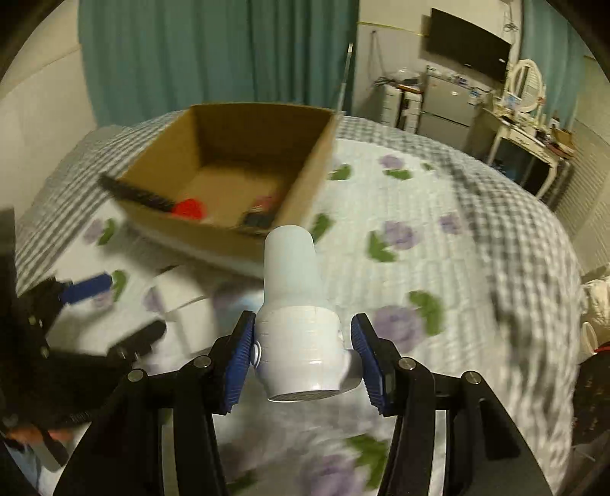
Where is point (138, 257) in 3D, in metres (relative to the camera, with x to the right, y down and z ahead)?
(-0.230, 0.002, 0.269)

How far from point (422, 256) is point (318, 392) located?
0.196 metres

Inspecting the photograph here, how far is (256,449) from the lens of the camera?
14.5cm

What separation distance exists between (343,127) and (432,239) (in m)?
0.309

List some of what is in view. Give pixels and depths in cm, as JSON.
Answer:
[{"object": "white bottle", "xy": [295, 305], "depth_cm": 10.0}]

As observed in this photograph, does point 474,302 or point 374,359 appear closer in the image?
point 374,359

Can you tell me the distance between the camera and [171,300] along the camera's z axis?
8.83 inches

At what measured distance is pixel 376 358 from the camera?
77mm

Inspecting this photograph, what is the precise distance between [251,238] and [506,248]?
26.3 cm

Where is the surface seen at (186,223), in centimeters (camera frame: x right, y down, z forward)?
(-9.9, -2.8, 17.9)

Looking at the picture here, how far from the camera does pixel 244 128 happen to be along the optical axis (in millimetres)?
293

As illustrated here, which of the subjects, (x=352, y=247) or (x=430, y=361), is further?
(x=352, y=247)

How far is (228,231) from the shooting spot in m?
0.169

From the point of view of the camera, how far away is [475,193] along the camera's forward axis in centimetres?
27.4

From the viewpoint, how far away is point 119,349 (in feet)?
0.343

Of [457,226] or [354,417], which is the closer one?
[354,417]

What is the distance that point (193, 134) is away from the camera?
0.300m

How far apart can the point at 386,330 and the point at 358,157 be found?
0.945 ft
